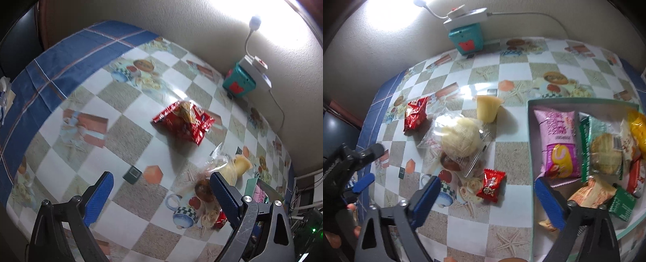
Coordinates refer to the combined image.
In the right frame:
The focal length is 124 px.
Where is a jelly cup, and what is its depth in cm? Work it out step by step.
Pixel: (487, 108)
Edges: (489, 95), (489, 123)
Size in the image = 123 − 95 = 28 px
Real size ≈ 4.2 cm
Distance = focal length × real size / size in the image = 124 × 4.2 / 28 = 18.6 cm
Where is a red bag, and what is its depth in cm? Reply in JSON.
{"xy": [416, 114], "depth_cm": 20.2}
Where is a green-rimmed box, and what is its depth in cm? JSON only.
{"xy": [581, 99], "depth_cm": 14.3}
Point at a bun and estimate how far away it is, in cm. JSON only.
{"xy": [460, 138], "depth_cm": 16.1}
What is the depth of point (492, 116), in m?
0.182
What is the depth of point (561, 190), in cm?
13.7
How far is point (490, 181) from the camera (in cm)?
15.6
